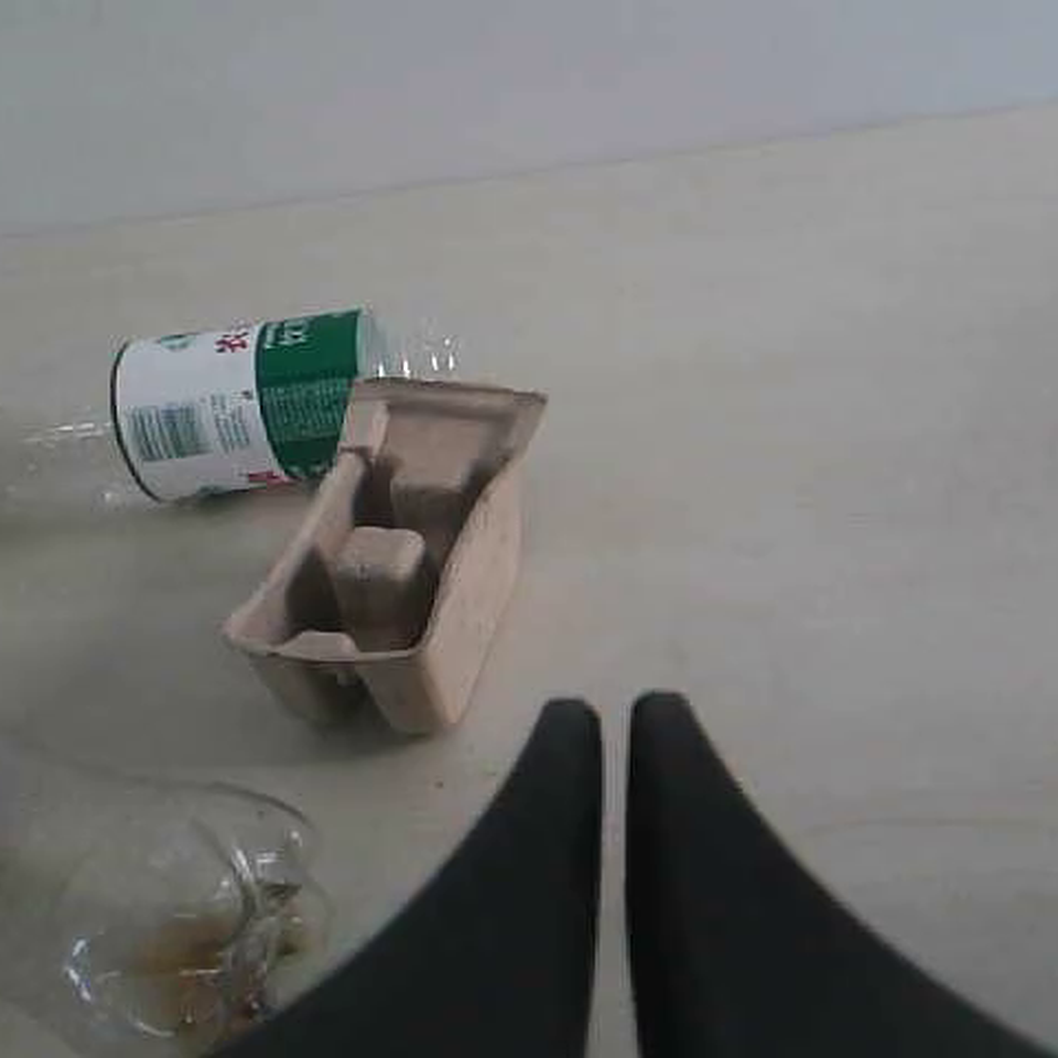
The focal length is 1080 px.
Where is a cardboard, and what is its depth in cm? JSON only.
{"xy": [481, 578], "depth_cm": 34.2}
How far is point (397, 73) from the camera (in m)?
0.618
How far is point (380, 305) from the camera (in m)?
0.547
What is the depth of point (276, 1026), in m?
0.062
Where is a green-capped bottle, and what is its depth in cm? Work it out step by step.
Pixel: (223, 408)
Opposite edges: (171, 335), (195, 496)
Size in pixels = √((195 - 171)² + (496 - 335)²) = 163 px
True size ≈ 6.2 cm
Distance = focal length · true size / size in pixels = 1080 · 6.2 / 163 = 41.1 cm
